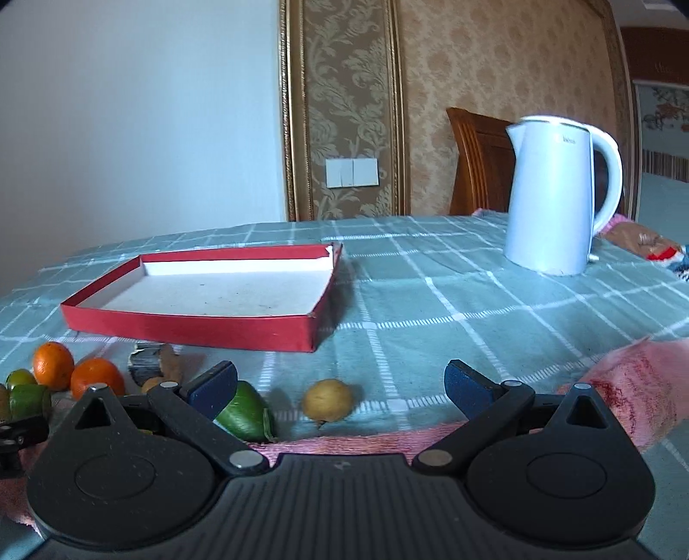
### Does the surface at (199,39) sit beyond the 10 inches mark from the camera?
Yes.

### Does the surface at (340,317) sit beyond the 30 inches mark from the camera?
No.

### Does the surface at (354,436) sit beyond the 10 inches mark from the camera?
No.

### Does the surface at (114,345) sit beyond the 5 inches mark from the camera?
Yes.

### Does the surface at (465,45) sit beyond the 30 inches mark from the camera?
Yes.

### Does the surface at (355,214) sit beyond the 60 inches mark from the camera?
No.

